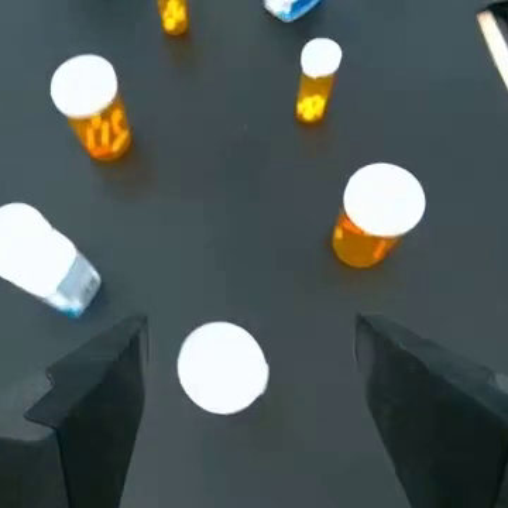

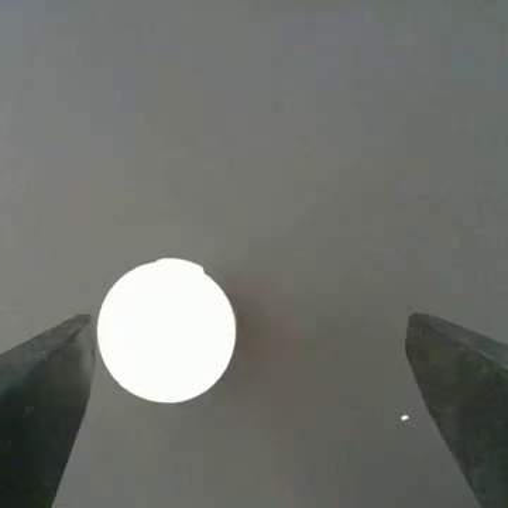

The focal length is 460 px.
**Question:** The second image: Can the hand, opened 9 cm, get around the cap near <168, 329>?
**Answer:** yes

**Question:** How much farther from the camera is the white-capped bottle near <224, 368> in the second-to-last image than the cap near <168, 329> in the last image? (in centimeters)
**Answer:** 8.1 cm

